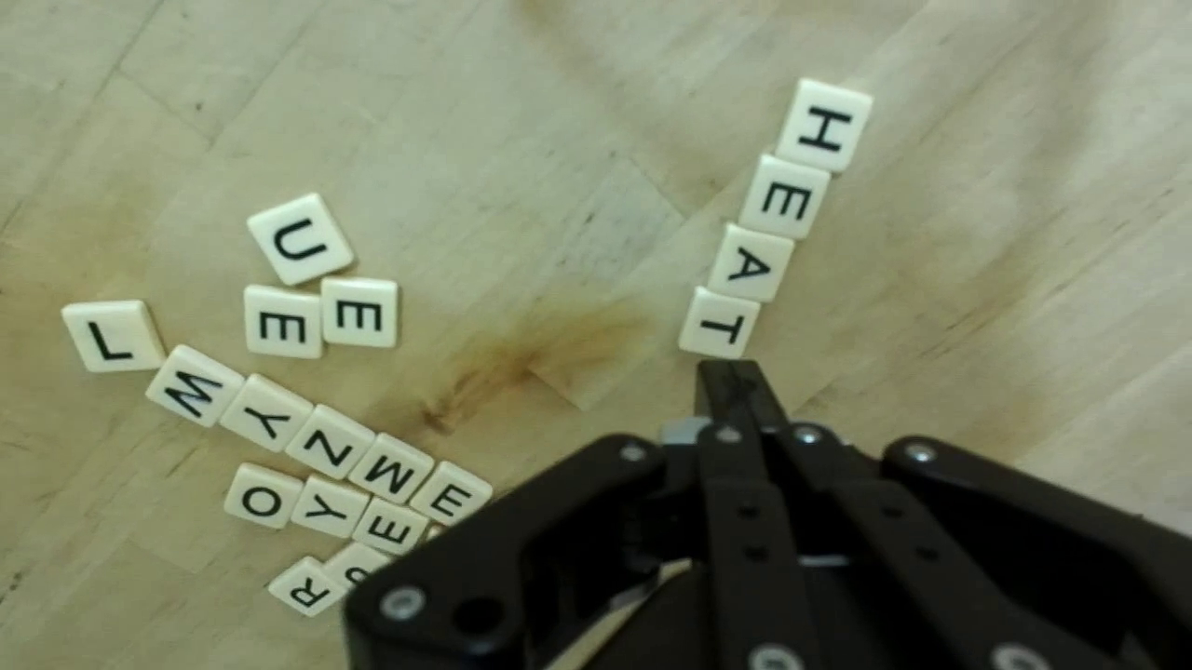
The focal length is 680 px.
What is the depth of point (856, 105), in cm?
16.7
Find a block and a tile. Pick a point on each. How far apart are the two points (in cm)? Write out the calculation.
Block: at (295, 231), depth ≈ 16.6 cm
Tile: at (830, 108), depth ≈ 16.6 cm
Offset in the image plane ≈ 13.3 cm
Depth offset = 16.6 - 16.6 = 0.0 cm
Straight-line distance = √(offset in the image plane² + depth offset²) = √(13.3² + 0.0²) = 13.3 cm
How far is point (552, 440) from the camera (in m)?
0.21
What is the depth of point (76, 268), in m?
0.17
